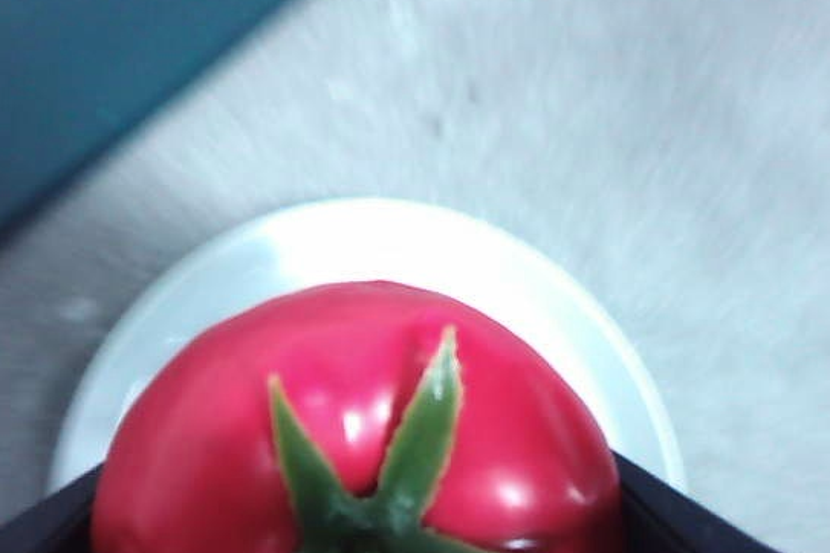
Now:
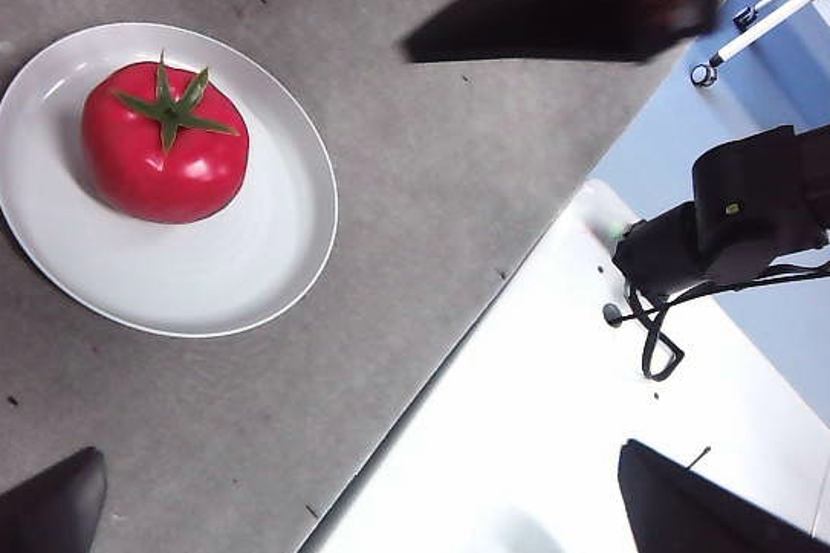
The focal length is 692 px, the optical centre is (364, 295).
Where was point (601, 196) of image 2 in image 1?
out of view
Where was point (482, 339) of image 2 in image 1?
out of view
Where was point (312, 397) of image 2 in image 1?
out of view
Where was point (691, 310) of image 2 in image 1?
out of view
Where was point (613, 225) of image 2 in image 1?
out of view
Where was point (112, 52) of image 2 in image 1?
[243, 274]
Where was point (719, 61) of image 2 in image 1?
out of view
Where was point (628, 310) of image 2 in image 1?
out of view
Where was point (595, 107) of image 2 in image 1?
out of view
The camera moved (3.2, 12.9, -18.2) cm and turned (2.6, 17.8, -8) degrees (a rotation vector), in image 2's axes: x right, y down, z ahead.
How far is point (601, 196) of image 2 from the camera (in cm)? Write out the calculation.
Match in image 1: out of view, so can't triangulate
Estimated depth ≈ 57.6 cm
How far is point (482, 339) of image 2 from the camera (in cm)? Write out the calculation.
Match in image 1: out of view, so can't triangulate
Estimated depth ≈ 46.9 cm
